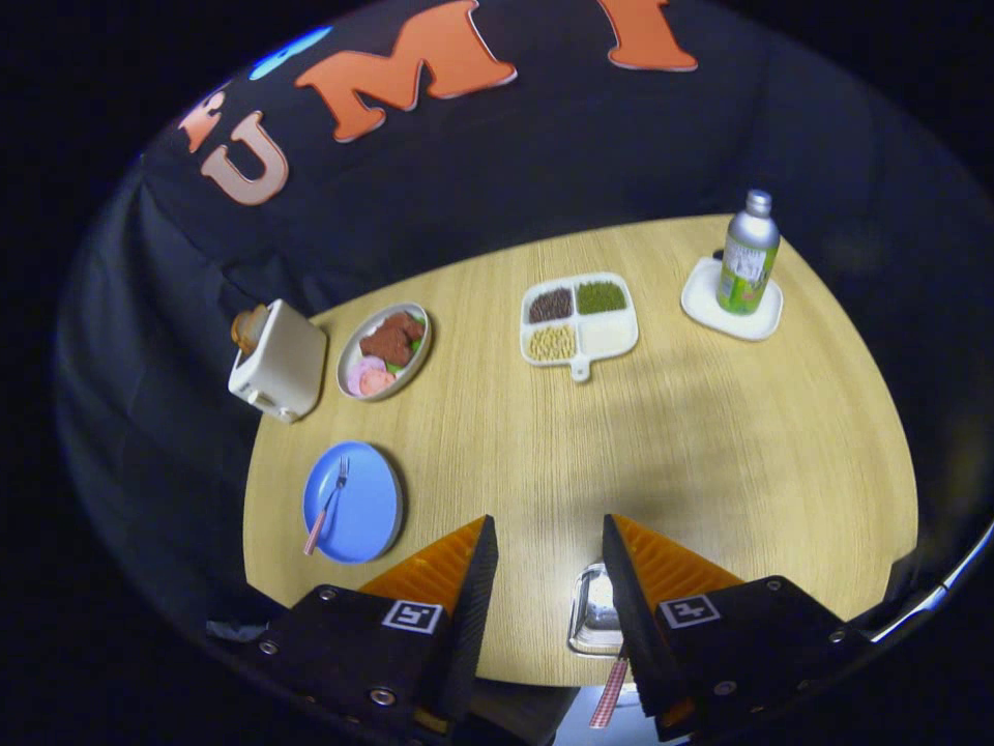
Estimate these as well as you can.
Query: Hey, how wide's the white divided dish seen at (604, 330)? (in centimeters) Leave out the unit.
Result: 15.8
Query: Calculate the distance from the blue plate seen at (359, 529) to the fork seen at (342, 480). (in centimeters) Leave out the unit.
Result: 9.6
